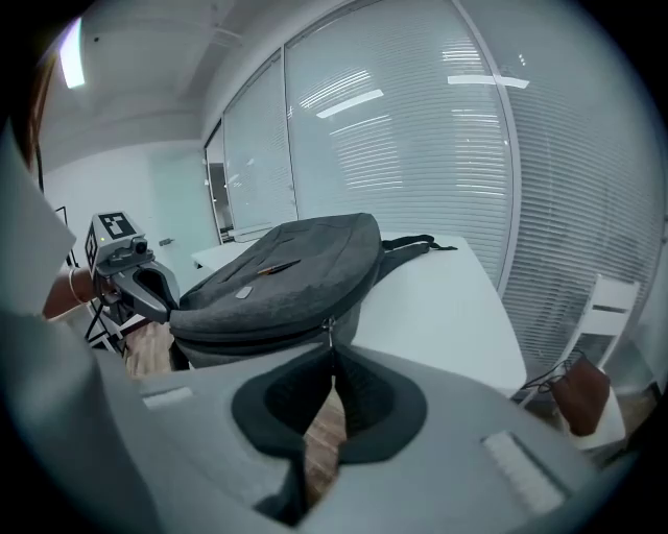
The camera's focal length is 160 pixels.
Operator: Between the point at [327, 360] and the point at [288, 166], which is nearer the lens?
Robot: the point at [327, 360]
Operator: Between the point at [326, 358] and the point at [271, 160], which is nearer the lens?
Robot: the point at [326, 358]
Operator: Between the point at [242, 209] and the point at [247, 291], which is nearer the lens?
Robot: the point at [247, 291]
